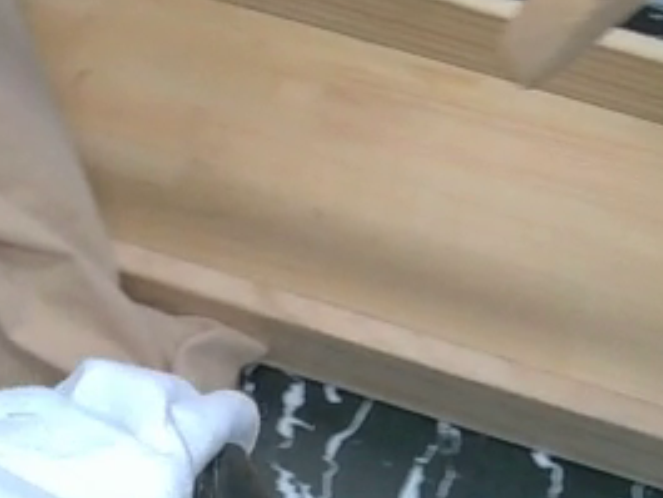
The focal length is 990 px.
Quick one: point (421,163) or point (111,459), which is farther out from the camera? point (421,163)
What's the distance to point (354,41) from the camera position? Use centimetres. 61.3
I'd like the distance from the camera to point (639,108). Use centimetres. 60.1
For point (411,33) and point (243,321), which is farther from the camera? point (411,33)
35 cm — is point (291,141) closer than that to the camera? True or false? false
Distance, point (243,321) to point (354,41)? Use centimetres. 22.0
